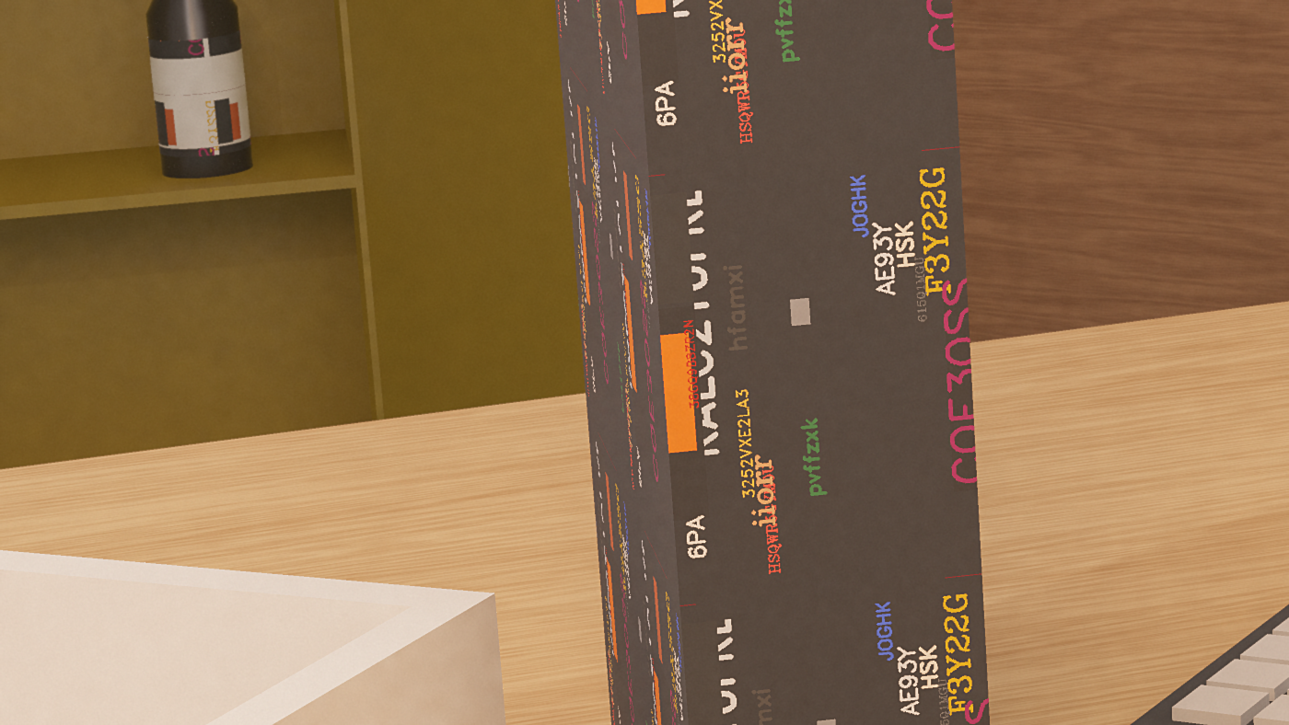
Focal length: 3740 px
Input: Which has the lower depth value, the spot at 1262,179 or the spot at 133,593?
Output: spot at 133,593
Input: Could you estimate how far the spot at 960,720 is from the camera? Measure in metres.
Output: 0.72
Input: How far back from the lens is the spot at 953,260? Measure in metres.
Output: 0.69
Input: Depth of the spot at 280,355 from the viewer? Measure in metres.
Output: 2.71
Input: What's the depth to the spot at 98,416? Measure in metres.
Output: 2.70
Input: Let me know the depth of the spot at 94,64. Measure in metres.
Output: 2.64
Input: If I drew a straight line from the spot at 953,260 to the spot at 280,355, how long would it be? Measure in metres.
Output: 2.04
